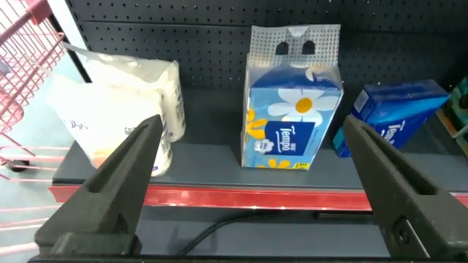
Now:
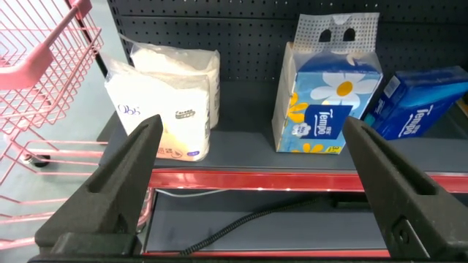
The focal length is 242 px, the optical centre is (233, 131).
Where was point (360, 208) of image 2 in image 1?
[341, 220]
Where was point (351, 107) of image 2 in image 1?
[313, 123]
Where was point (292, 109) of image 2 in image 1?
[250, 126]
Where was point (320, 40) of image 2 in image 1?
[277, 53]
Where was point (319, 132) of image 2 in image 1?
[283, 148]
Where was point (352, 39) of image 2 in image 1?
[312, 52]
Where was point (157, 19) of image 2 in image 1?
[122, 25]
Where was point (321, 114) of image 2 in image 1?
[282, 130]
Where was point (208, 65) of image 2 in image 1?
[163, 77]
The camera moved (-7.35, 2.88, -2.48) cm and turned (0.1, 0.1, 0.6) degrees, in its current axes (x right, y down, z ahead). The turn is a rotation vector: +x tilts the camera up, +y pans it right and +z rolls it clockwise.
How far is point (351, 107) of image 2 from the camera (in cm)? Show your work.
Same point in image 1: (313, 123)
Lens distortion: small
Corrected for the turn = (313, 123) rotated by (-0.1, -0.1, -0.6) degrees = (312, 123)
Disparity in x = 312 - 351 = -39 px
Pixels from centre = 312 - 233 = 79 px
Depth = (focal length × move right - pixels from centre × move ahead) / disparity = (242 × (-7.35) - 79 × (-2.48)) / (-39) = (-1778.7 - (-195.92)) / (-39) = -1582.78 / (-39) = 40.6 cm
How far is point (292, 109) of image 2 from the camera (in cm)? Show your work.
Same point in image 1: (250, 126)
Lens distortion: small
Corrected for the turn = (250, 126) rotated by (-0.1, -0.1, -0.6) degrees = (250, 126)
Disparity in x = 250 - 292 = -42 px
Pixels from centre = 250 - 233 = 17 px
Depth = (focal length × move right - pixels from centre × move ahead) / disparity = (242 × (-7.35) - 17 × (-2.48)) / (-42) = (-1778.7 - (-42.16)) / (-42) = -1736.54 / (-42) = 41.3 cm
